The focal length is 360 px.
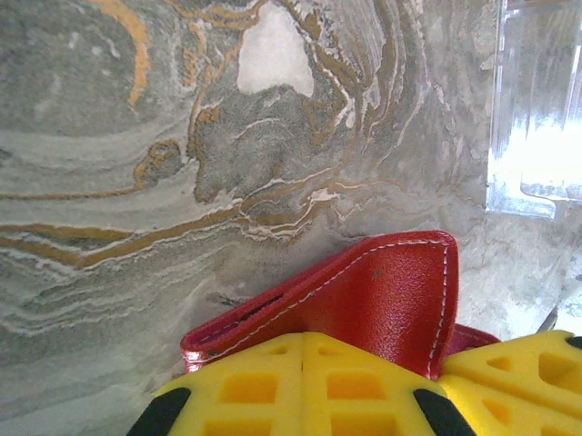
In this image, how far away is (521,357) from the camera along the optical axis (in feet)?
0.317

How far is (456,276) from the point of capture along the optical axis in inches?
4.74

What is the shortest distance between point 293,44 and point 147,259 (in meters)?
0.054

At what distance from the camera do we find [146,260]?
67mm

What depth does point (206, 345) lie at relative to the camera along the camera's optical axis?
75mm

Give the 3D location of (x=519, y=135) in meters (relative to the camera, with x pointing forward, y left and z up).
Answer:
(0.200, -0.127, 0.047)

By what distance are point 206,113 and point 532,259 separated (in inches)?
13.87

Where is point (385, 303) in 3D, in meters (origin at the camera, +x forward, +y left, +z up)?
(0.112, -0.028, -0.027)

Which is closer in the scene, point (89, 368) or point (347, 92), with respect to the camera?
point (89, 368)

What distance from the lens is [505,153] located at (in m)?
0.190

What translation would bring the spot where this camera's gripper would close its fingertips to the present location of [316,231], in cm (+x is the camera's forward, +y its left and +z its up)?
(0.6, -0.4, 3.1)

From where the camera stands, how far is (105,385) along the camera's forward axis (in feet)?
0.222

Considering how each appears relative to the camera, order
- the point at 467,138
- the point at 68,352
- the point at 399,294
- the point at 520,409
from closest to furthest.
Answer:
the point at 68,352, the point at 520,409, the point at 399,294, the point at 467,138

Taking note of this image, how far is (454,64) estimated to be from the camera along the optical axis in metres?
0.129

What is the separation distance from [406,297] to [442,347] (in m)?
0.025

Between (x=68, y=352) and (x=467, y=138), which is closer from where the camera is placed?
(x=68, y=352)

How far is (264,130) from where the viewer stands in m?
0.078

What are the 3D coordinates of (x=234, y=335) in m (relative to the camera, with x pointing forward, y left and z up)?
(0.077, 0.013, -0.025)

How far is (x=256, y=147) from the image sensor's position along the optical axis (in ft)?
0.255

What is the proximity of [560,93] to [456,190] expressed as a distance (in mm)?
151

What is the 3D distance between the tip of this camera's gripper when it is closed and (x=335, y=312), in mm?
14

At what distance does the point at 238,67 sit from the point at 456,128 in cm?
10.6

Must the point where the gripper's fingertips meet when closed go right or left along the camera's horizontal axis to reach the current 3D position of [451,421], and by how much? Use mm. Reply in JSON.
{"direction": "right", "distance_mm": 22}

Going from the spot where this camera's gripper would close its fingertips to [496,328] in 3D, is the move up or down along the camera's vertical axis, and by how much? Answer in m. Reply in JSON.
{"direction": "down", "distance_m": 0.057}

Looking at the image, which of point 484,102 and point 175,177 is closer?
point 175,177

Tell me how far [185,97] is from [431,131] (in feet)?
0.316

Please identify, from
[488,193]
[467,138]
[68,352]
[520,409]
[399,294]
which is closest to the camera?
[68,352]
